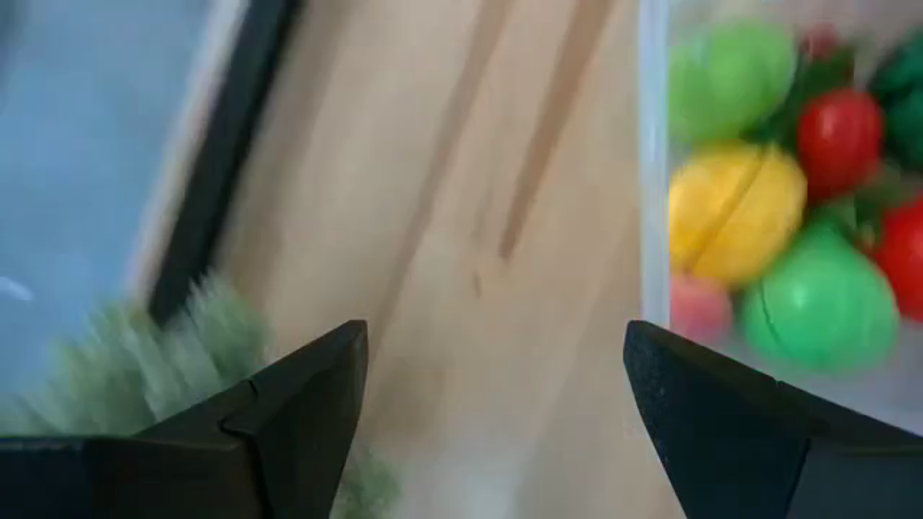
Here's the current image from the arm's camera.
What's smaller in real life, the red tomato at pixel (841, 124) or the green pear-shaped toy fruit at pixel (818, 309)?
the red tomato

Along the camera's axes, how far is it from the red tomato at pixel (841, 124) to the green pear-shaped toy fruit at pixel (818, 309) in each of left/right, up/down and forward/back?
left 1 cm, down 6 cm and forward 0 cm

